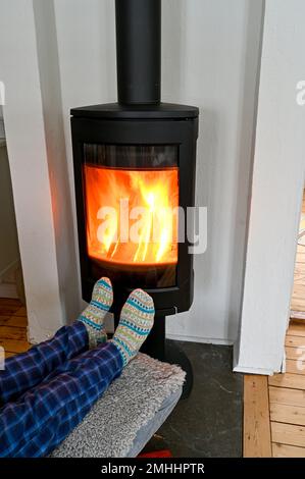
Question: Guess how far the grey fur blanket @ [122, 410] is from the lens.
Answer: Approx. 1.82 meters

Question: Ignore everything else; how wide is the patterned knit sock @ [134, 324]?
Answer: Approx. 0.10 meters

Question: How far is the patterned knit sock @ [134, 324] from where the picture was taken?
Answer: Approx. 2.05 meters

